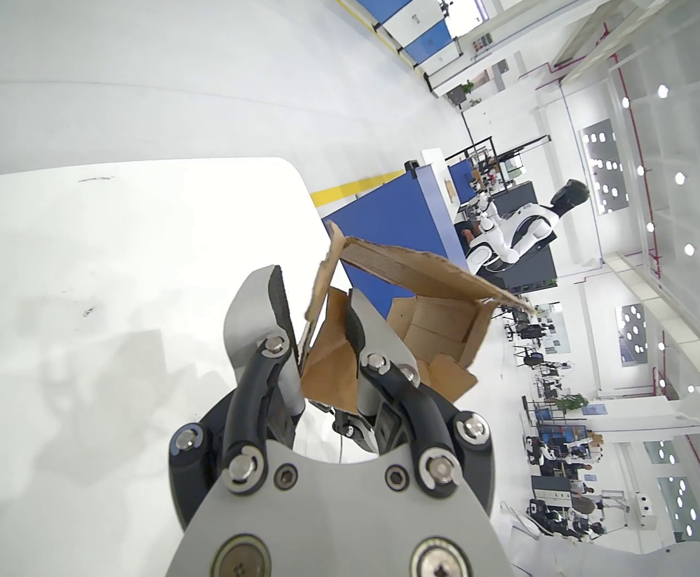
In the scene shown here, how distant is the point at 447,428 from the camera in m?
0.074

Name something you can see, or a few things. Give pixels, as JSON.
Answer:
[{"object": "carton", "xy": [431, 322]}]

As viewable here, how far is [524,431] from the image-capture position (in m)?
5.827

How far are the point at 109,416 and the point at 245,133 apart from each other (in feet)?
5.207

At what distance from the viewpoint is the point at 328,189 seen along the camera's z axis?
6.322 ft

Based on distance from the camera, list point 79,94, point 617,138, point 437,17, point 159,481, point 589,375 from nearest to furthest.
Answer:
1. point 159,481
2. point 79,94
3. point 437,17
4. point 617,138
5. point 589,375

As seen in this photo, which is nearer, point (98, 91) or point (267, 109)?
point (98, 91)

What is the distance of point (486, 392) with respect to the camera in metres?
4.219

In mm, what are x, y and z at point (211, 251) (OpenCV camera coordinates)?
(-180, -61, 359)

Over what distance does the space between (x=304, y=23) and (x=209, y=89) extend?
70.01 inches

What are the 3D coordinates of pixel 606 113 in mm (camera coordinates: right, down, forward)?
(5942, -4081, 5221)

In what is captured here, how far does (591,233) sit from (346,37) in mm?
6705

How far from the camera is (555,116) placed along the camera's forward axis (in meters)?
5.646

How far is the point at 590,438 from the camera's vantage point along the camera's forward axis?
5674 millimetres

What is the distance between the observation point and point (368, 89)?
3117 millimetres

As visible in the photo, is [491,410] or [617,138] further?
[617,138]

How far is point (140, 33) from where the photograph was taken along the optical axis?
1.042 metres

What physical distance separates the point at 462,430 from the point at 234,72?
2027 mm
